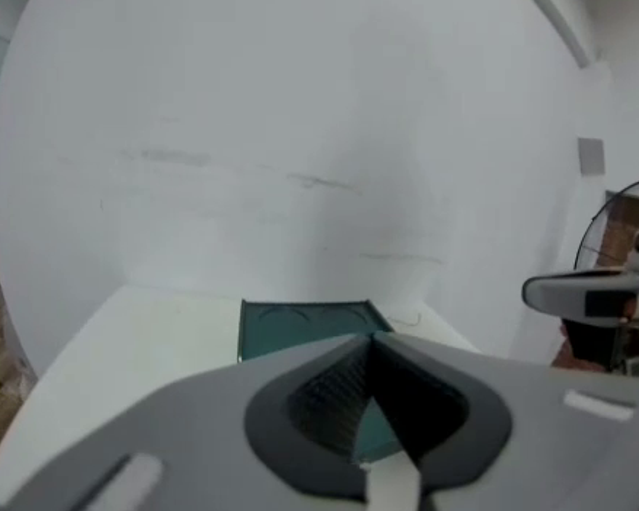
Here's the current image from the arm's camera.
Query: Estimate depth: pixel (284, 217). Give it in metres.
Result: 0.462m
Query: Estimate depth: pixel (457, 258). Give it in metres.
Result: 0.595m
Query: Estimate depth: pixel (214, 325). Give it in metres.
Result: 0.416m
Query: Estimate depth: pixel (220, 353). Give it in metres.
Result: 0.357m
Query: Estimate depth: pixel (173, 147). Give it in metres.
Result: 0.372m
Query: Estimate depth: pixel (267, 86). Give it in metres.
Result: 0.359m
